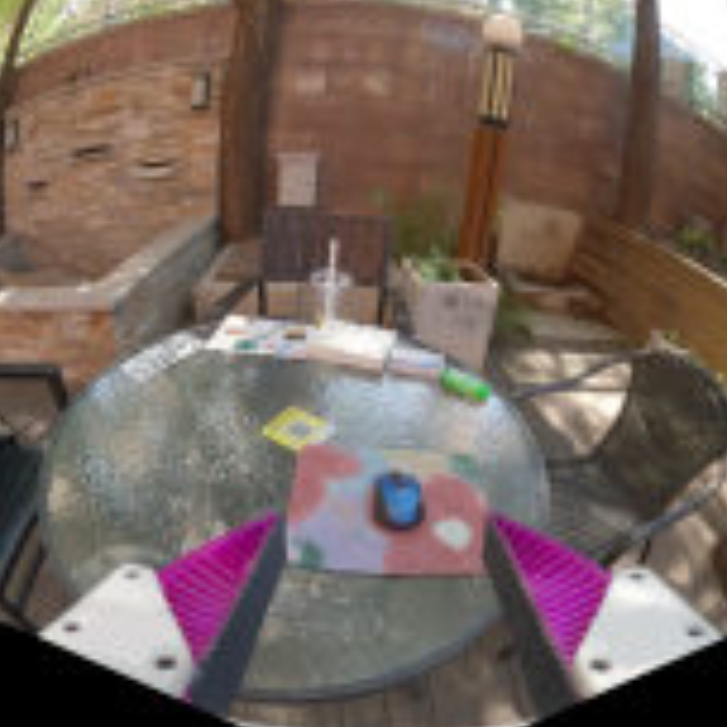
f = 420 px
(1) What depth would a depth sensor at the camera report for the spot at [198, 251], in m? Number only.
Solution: 2.78
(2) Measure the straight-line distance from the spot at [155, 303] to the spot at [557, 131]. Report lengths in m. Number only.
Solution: 3.58
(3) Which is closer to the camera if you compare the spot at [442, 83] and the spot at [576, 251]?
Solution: spot at [442, 83]
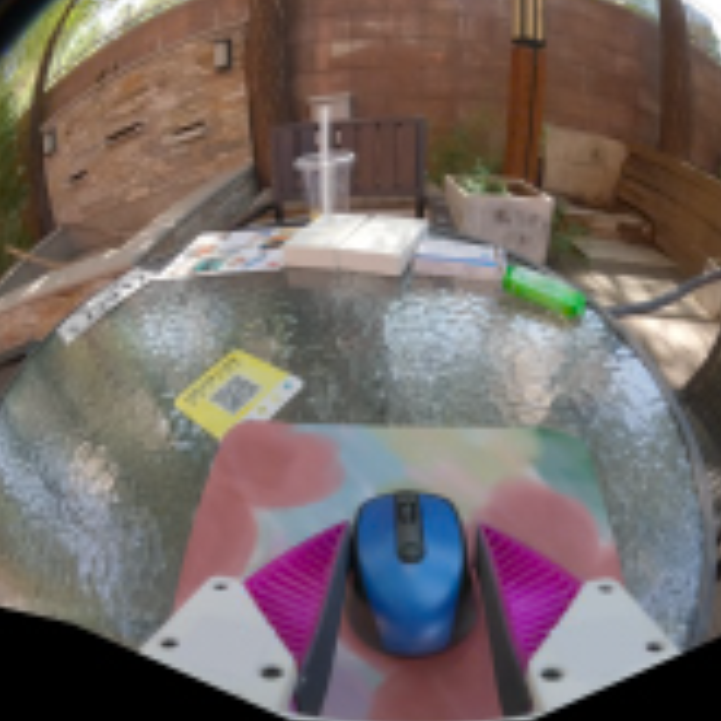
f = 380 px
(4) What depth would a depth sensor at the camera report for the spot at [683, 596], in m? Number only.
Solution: 0.13
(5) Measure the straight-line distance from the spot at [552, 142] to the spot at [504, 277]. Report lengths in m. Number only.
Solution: 3.14
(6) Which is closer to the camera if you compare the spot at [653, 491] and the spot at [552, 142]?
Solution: spot at [653, 491]
